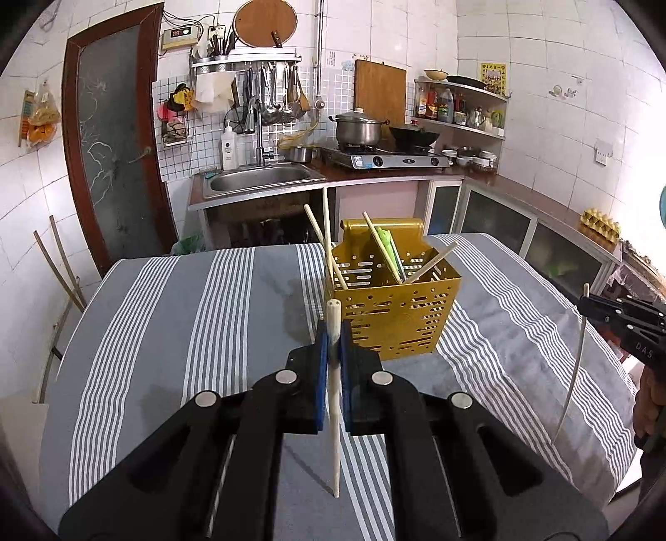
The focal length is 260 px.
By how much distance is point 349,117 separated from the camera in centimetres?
113.8

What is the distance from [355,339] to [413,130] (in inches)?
53.08

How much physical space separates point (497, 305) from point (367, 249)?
298 mm

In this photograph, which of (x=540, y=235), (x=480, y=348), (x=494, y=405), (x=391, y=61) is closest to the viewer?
(x=494, y=405)

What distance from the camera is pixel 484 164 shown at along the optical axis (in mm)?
1506

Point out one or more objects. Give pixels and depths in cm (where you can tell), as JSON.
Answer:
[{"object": "bench", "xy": [166, 316], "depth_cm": 35.5}, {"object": "green utensil", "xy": [384, 241], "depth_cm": 28.8}, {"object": "pale chopstick", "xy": [334, 399]}]

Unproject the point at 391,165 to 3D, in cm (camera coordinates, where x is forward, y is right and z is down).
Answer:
(119.8, 29.2, -49.9)

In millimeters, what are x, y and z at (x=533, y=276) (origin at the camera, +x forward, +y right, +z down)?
(477, 480, 27)

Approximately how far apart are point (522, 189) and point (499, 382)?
167.5cm

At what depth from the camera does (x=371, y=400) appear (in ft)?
0.22

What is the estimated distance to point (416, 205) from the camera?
56.16 inches

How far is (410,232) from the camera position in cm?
31.3

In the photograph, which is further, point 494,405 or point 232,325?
point 232,325

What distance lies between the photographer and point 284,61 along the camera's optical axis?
1.07 meters

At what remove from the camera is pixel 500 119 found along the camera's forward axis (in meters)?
1.41

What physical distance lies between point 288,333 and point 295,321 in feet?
0.09

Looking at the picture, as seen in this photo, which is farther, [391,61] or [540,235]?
[391,61]

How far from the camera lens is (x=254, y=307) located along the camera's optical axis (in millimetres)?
395
